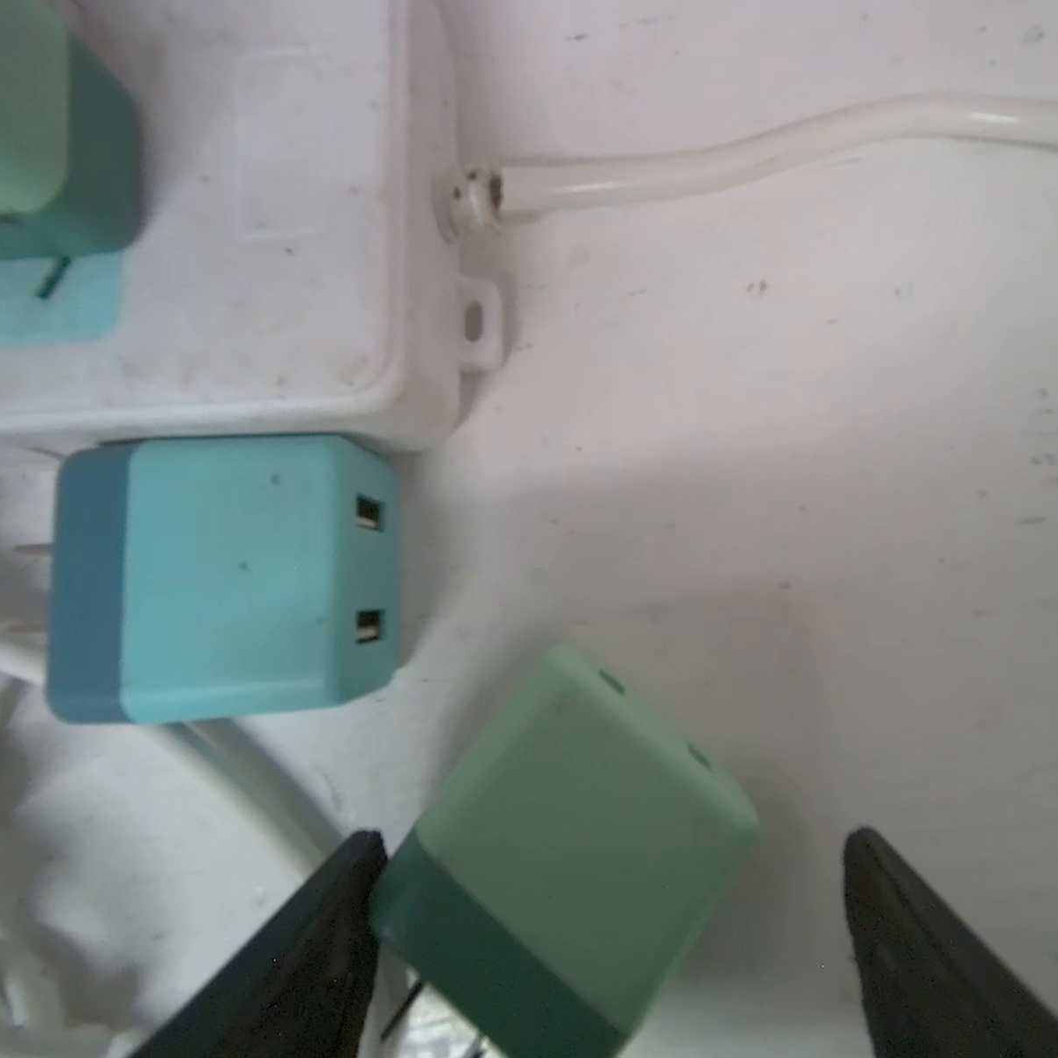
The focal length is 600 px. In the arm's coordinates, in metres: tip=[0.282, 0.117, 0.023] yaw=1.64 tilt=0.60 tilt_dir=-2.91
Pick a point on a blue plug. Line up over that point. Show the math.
Blue plug: pixel (220, 578)
Going straight down, the gripper lands at: (617, 826)
Offset right in the picture ≈ -0.057 m
Offset up in the picture ≈ 0.041 m
Picture right, in the arm's axes = (cos(yaw), sin(yaw)) = (cos(1.64), sin(1.64)) = (-0.069, 0.998)
Picture up, in the arm's axes = (-sin(yaw), cos(yaw)) = (-0.998, -0.069)
Move = offset right * picture right + offset up * picture up = -0.057 * (-0.069, 0.998) + 0.041 * (-0.998, -0.069) = (-0.037, -0.060) m
Target = tip + move = (0.282, 0.117) + (-0.037, -0.060) = (0.245, 0.057) m
Distance to move = sqrt((-0.037)^2 + (-0.060)^2) = 0.070 m
Lined up already (within 0.02 m)? 0.070 >= 0.02, so no
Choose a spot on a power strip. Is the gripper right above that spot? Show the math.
Power strip: pixel (285, 274)
Going straight down, the gripper lands at: (617, 826)
Offset right in the picture ≈ -0.047 m
Offset up in the picture ≈ 0.083 m
Picture right, in the arm's axes = (cos(yaw), sin(yaw)) = (cos(1.64), sin(1.64)) = (-0.069, 0.998)
Picture up, in the arm's axes = (-sin(yaw), cos(yaw)) = (-0.998, -0.069)
Move = offset right * picture right + offset up * picture up = -0.047 * (-0.069, 0.998) + 0.083 * (-0.998, -0.069) = (-0.080, -0.053) m
Target = tip + move = (0.282, 0.117) + (-0.080, -0.053) = (0.202, 0.064) m
Distance to move = sqrt((-0.080)^2 + (-0.053)^2) = 0.096 m
Lined up (within 0.02 m)? 0.096 >= 0.02, so no
